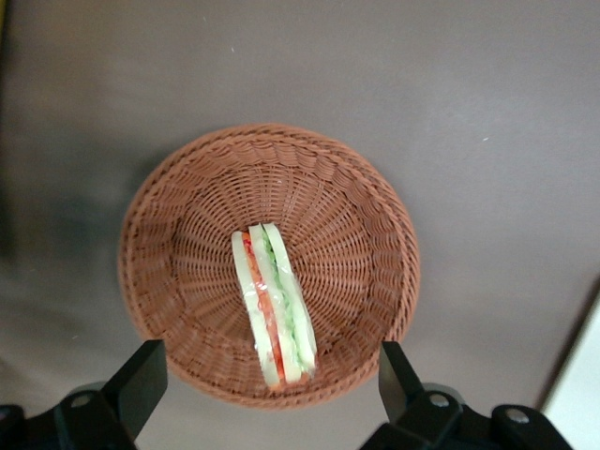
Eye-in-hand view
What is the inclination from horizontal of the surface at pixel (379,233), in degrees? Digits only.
62
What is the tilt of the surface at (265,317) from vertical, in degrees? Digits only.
48
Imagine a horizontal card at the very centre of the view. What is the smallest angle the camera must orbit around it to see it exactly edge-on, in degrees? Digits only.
77
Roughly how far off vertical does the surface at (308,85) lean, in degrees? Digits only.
90
